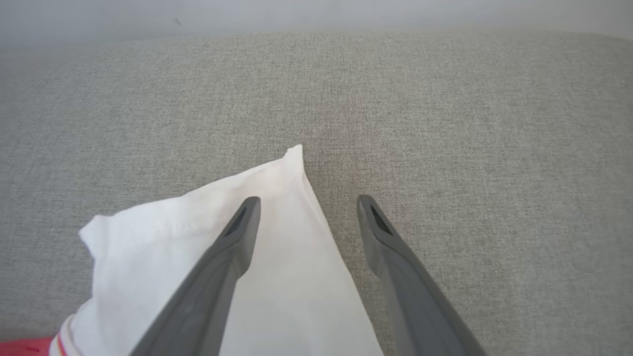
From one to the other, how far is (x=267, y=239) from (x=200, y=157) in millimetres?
62

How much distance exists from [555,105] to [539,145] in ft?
0.12

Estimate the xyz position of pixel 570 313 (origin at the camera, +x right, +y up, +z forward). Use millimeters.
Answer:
(122, -57, 110)

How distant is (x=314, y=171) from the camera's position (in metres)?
0.13

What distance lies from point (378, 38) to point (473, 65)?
0.07 m

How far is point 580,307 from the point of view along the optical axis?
110 mm

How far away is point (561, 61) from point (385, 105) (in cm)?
13.8

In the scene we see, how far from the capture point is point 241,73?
0.528 feet

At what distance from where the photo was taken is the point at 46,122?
15.7 centimetres

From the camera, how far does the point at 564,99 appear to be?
15.0cm

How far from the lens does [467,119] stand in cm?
14.3

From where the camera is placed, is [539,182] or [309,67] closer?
[539,182]

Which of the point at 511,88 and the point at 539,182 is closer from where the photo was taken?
the point at 539,182

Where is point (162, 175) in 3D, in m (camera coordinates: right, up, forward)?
(-0.088, 0.012, 0.136)

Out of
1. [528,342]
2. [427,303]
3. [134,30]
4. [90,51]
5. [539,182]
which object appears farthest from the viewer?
[134,30]

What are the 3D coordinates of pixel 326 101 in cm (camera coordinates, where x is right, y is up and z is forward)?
(0.6, 5.8, 14.9)

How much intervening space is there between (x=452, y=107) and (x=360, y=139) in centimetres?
6.2

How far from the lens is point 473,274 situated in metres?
0.12

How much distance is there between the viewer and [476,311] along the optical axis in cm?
11.0

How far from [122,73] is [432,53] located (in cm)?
22.0

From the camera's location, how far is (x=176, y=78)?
0.16m

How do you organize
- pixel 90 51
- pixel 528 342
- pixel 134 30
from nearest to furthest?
pixel 528 342 → pixel 90 51 → pixel 134 30
